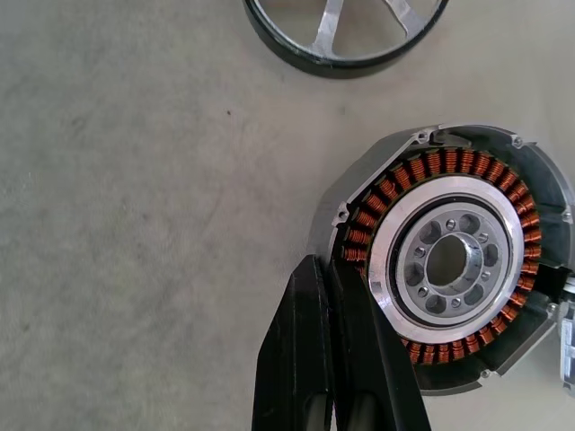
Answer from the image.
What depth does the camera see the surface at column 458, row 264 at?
around 0.108 meters
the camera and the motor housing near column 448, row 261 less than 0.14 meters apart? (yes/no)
yes
